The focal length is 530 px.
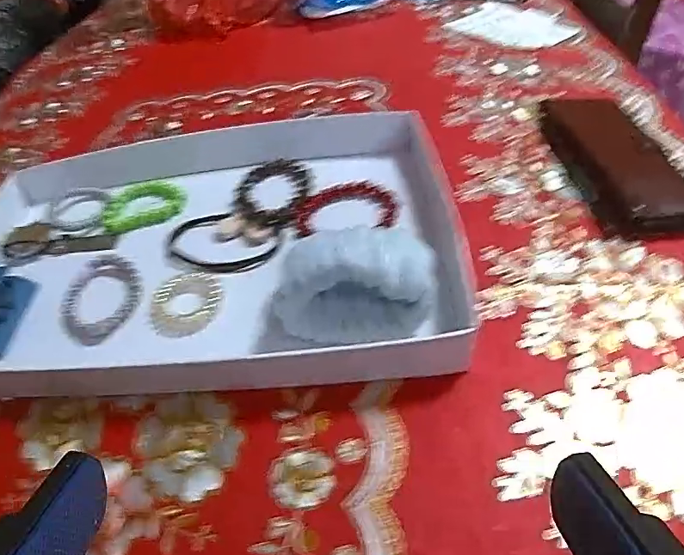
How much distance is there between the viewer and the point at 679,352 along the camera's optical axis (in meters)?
0.251

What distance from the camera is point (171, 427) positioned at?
0.248 metres

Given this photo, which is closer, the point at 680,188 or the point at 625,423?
the point at 625,423

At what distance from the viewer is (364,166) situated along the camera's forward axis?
1.269 feet

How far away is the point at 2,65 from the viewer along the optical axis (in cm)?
74.3

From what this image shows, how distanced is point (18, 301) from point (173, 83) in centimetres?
33.5

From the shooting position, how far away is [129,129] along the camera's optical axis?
48.0 centimetres

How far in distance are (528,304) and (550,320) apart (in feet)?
0.051

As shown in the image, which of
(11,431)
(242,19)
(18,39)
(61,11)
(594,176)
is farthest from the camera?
(61,11)

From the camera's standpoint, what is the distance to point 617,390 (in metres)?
0.241

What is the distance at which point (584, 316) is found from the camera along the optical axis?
0.276 m

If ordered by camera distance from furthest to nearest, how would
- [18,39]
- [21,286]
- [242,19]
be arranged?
[18,39] > [242,19] > [21,286]

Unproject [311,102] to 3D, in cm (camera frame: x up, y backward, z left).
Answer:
(16.2, -47.3, 2.8)

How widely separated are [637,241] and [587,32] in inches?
16.85

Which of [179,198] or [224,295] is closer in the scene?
[224,295]

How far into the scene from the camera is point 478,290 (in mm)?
296

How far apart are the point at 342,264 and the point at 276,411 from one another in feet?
0.257

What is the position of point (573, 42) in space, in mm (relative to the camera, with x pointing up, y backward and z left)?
(290, -562, -284)

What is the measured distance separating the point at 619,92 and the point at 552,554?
458mm

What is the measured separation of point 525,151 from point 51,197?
1.285ft

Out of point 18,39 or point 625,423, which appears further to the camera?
point 18,39

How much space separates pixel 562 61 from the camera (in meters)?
0.521

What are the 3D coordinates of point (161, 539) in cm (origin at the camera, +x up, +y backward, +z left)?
(-11.6, -20.6, 8.0)
